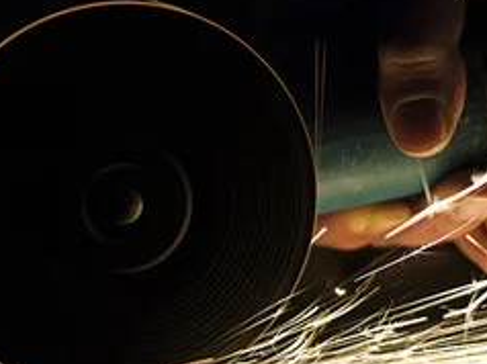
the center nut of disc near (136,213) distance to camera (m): 0.309
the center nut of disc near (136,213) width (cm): 3.8
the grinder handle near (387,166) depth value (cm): 36.8
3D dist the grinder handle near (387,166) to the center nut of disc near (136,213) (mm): 106
